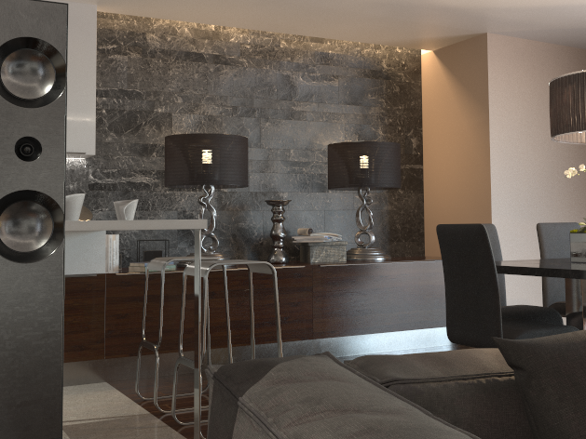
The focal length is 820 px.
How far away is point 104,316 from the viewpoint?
212 inches

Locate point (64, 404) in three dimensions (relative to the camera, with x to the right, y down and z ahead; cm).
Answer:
(-125, 101, 481)

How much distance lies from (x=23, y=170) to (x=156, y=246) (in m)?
5.18

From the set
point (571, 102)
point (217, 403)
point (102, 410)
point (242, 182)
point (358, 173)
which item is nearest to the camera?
point (217, 403)

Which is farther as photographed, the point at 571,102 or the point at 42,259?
the point at 571,102

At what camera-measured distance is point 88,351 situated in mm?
5355

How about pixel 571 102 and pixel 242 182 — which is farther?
pixel 242 182

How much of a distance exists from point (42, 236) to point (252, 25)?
5.32m

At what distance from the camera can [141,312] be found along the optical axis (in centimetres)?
549

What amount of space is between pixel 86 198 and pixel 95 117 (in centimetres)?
64

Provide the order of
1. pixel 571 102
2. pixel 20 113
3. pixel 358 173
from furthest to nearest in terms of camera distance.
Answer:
pixel 358 173
pixel 571 102
pixel 20 113

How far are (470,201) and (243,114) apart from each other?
1957mm

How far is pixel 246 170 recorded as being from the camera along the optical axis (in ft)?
19.7

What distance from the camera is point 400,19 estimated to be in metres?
6.00

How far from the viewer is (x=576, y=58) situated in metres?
6.86

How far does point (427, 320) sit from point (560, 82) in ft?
9.19

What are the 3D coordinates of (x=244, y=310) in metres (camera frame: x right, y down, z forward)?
(-0.32, 0.62, 5.78)

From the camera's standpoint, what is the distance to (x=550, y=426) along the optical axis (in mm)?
1524

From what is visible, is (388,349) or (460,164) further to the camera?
(460,164)

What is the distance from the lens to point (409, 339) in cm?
637

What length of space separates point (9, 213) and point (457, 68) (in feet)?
19.7

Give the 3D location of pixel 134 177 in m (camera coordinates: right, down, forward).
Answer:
(-1.15, -0.32, 6.19)

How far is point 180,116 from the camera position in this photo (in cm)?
633
